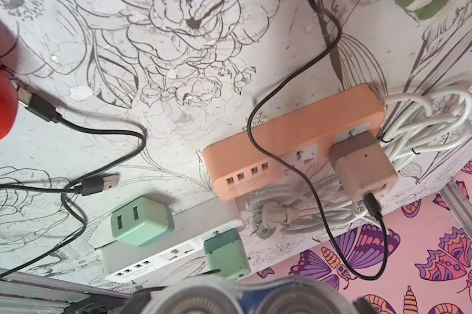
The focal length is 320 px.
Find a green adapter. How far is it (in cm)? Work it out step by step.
Position in the image: (140, 221)
Opposite edges: (130, 201), (150, 241)
Span in pixels = sqrt((150 - 130)**2 + (241 - 201)**2) = 45 px
Physical span ~ 4.1 cm
Distance from the camera = focal length * physical span / span in pixels = 320 * 4.1 / 45 = 29.2 cm
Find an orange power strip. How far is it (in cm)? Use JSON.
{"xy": [299, 136], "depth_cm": 26.8}
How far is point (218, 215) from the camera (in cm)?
35.1
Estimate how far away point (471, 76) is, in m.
0.36
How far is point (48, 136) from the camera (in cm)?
20.2
